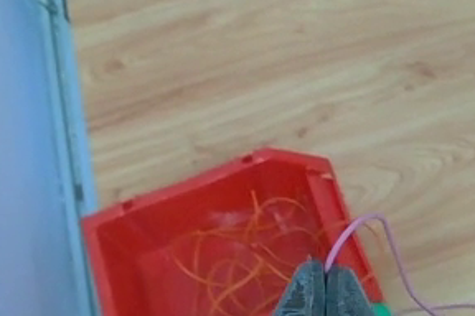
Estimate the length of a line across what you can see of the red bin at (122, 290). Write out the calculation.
True size ≈ 18.3 cm
Edges: (99, 301), (347, 209)
Size in pixels = √((347 − 99)² + (301 − 209)²) = 265 px
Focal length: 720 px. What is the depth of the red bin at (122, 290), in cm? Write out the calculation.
Distance from the camera = focal length × true size / size in pixels = 720 × 18.3 / 265 = 49.7 cm
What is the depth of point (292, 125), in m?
0.594
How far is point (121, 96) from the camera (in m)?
0.621
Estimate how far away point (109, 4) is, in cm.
65.8
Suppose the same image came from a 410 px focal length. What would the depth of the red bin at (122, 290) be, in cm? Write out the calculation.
Distance from the camera = focal length × true size / size in pixels = 410 × 18.3 / 265 = 28.3 cm
